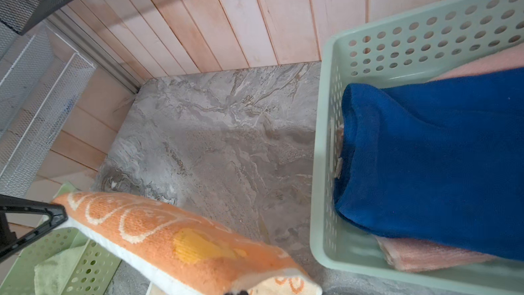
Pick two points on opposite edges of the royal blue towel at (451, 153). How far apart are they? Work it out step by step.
Actual size ~ 15.9 cm
Edge pixels: (451, 79), (451, 245)
Size in pixels = 245 - 79 = 166 px
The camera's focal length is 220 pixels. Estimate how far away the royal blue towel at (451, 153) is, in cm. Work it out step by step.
Distance = focal length * actual size / size in pixels = 220 * 15.9 / 166 = 21.1 cm
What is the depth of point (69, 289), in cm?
36.4
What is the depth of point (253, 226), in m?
0.32
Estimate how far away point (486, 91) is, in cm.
21.1
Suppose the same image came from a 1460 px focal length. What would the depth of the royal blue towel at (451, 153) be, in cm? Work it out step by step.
Distance = focal length * actual size / size in pixels = 1460 * 15.9 / 166 = 139.8 cm
